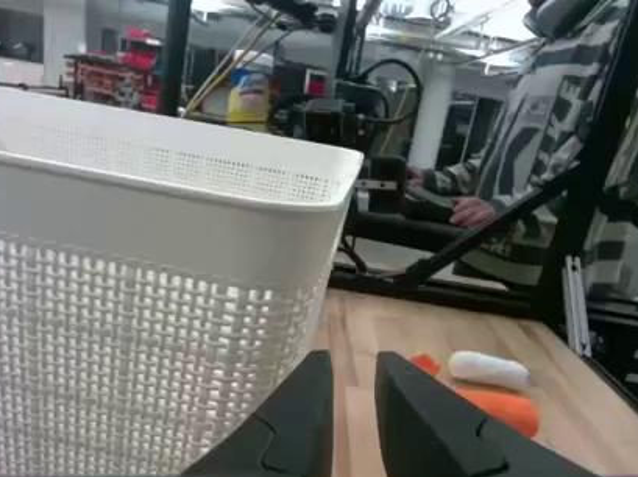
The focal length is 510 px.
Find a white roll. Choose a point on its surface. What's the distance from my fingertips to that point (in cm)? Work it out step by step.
Where the fingertips would meet: at (357, 373), depth: about 11.0 cm
White roll: at (473, 367), depth: about 61.7 cm
Forward = object depth - fingertip depth = 61.7 - 11.0 = 50.7 cm
Right of the fingertips: about 18.9 cm
Down from the fingertips: about 8.1 cm
Straight-line distance = sqrt(forward^2 + right^2 + down^2) = sqrt(50.7^2 + 18.9^2 + 8.1^2) = 54.7 cm
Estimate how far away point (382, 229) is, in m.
1.13
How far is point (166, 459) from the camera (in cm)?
18.0
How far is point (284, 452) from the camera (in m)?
0.06
